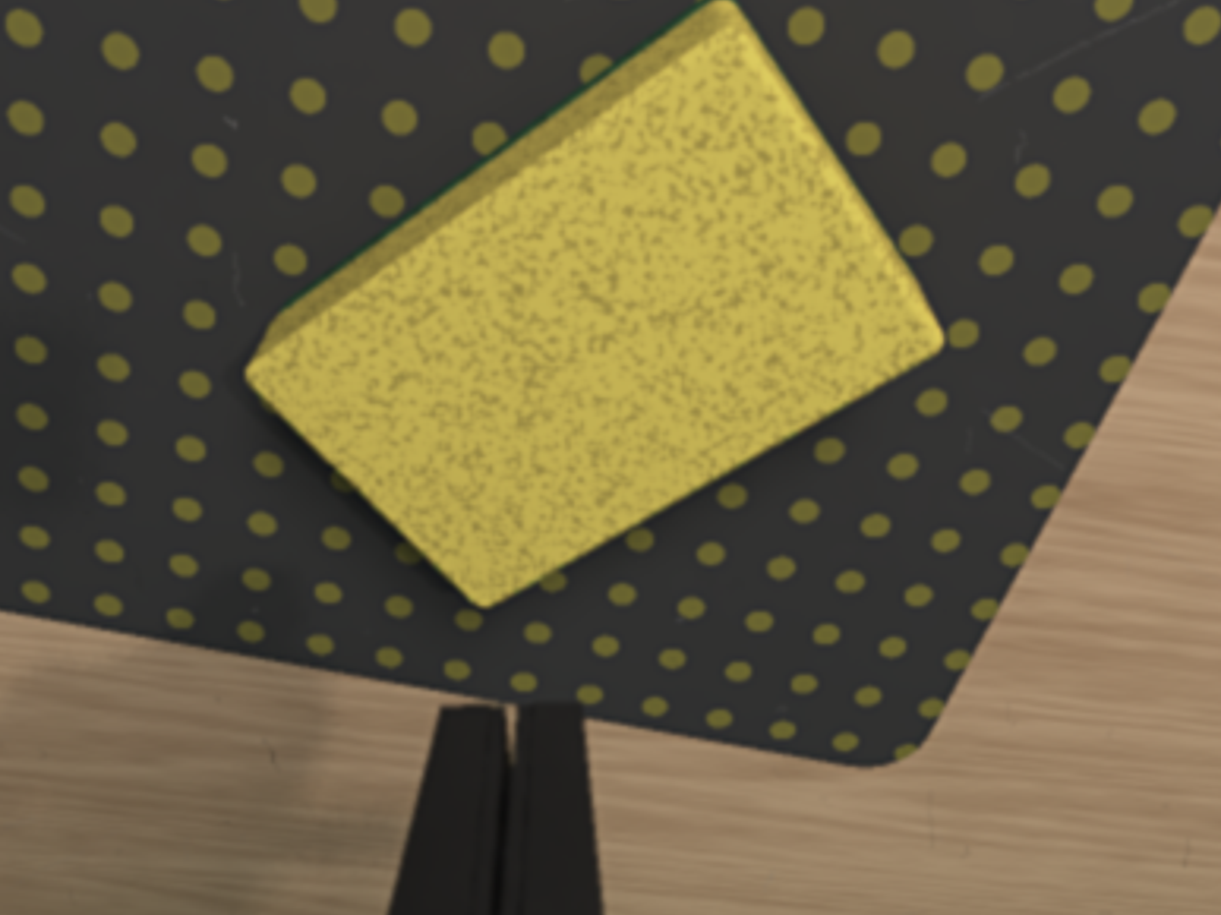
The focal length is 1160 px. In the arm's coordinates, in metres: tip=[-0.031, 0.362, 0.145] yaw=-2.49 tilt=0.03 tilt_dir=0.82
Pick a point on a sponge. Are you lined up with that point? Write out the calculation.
Sponge: at (601, 313)
Spot straight below the gripper: (567, 286)
Gap right in the image ≈ 0.006 m
Gap up in the image ≈ -0.006 m
Image right, in the arm's axes = (cos(yaw), sin(yaw)) = (cos(-2.49), sin(-2.49)) = (-0.795, -0.606)
Image up, in the arm's axes = (-sin(yaw), cos(yaw)) = (0.606, -0.795)
Move = gap right × image right + gap up × image up = 0.006 × (-0.795, -0.606) + (-0.006) × (0.606, -0.795) = (-0.008, 0.001) m
Goal = tip + move = (-0.031, 0.362) + (-0.008, 0.001) = (-0.039, 0.363) m
Distance to move = √((-0.008)² + 0.001²) = 0.008 m
Lined up (within 0.02 m)? 0.008 < 0.02, so yes
